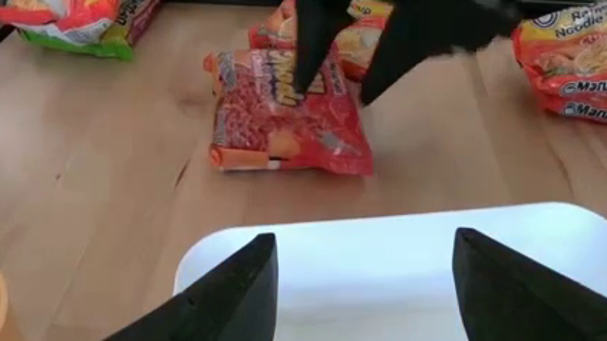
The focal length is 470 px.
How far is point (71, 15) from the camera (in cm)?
40.4
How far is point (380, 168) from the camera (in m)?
0.355
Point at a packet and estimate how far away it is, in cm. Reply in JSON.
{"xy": [281, 128], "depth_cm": 33.8}
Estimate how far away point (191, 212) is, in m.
0.317
